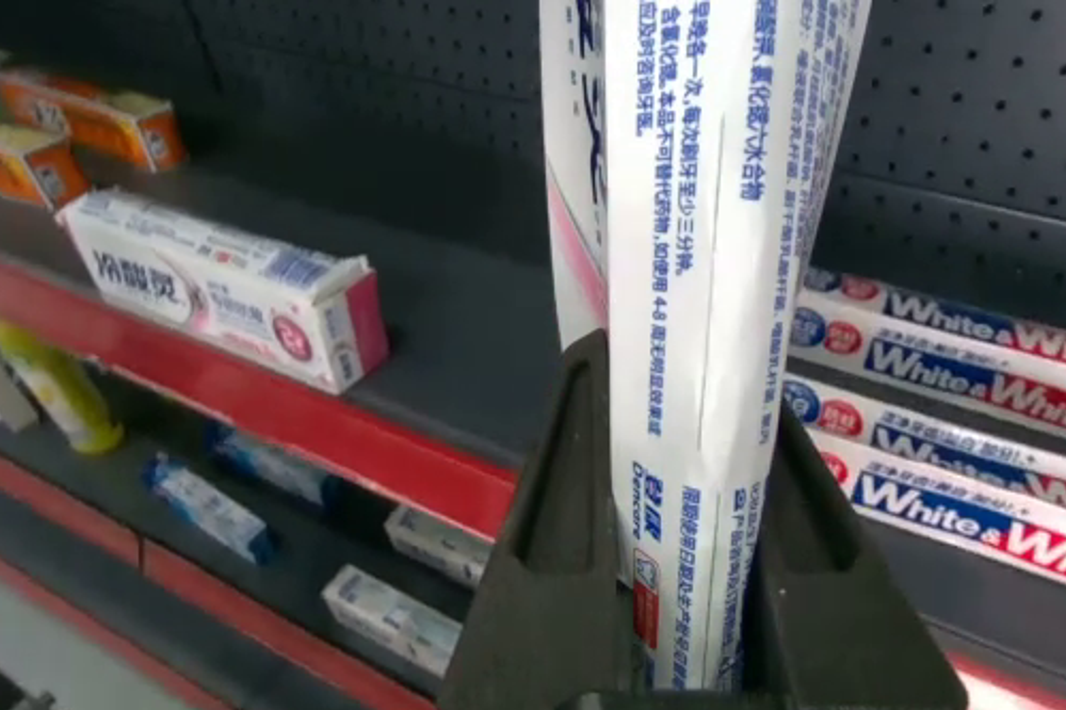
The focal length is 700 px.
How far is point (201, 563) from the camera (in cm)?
79.9
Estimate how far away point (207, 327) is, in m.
0.40
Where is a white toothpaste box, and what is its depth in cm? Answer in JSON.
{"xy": [263, 297], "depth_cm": 35.4}
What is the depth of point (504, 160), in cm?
59.7
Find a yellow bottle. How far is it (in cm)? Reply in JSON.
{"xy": [50, 372], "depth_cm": 82.9}
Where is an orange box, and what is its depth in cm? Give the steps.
Pixel: (11, 158)
Opposite edges: (1, 193), (17, 126)
Apparent size = sqrt((17 - 1)^2 + (193 - 126)^2) = 69 px
Actual size ≈ 5.4 cm
Distance = focal length * actual size / apparent size = 700 * 5.4 / 69 = 54.8 cm
